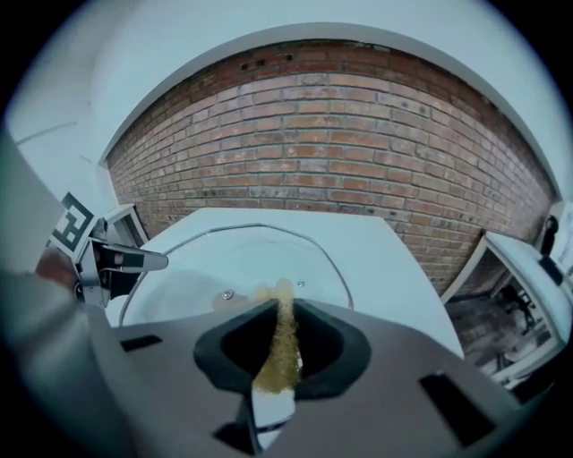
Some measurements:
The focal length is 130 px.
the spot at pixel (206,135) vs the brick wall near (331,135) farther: spot at pixel (206,135)
